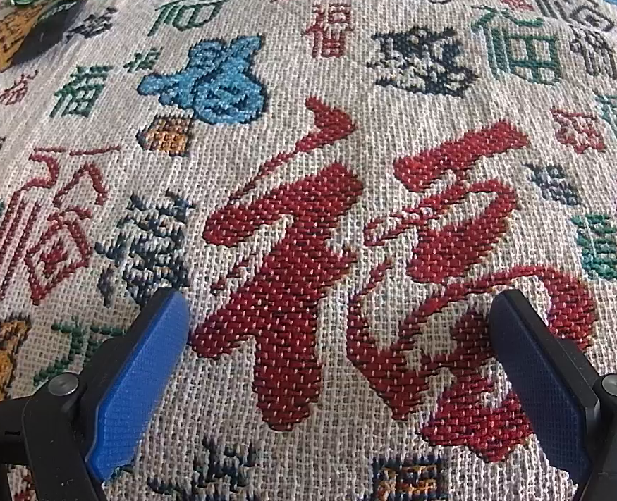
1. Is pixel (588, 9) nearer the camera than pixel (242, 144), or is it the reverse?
Pixel (242, 144)
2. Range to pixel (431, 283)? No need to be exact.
12 centimeters
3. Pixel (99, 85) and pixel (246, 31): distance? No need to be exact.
7 centimeters
